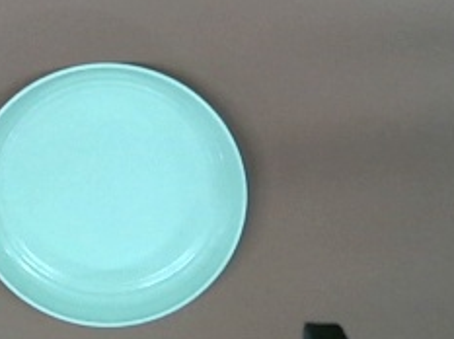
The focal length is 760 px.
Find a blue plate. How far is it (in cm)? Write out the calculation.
Pixel: (108, 174)
Edges: (108, 63), (108, 326)
Size in pixels = 326 - 63 = 263 px
True size: about 19.7 cm
Depth = focal length * true size / size in pixels = 760 * 19.7 / 263 = 56.9 cm
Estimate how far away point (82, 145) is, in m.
0.547
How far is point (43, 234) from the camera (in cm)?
56.1
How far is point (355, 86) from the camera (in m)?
0.541
